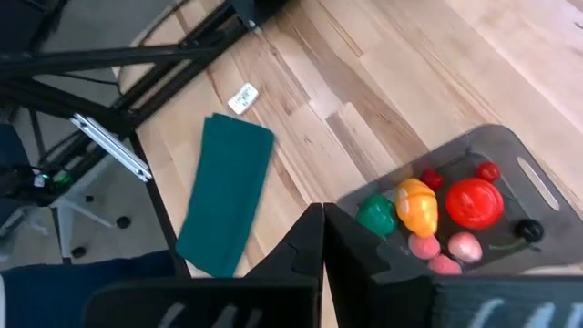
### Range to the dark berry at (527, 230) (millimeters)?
Close to 307 millimeters.

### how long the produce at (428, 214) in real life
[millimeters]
Approximately 62 millimeters.

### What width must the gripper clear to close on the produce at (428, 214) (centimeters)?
The produce at (428, 214): about 4.4 centimeters.

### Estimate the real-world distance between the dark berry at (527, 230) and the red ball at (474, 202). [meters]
About 0.064 meters apart.

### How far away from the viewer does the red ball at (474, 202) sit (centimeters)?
Somewhere near 30.7 centimeters.

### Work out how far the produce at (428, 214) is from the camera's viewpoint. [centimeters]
Maybe 31.7 centimeters.

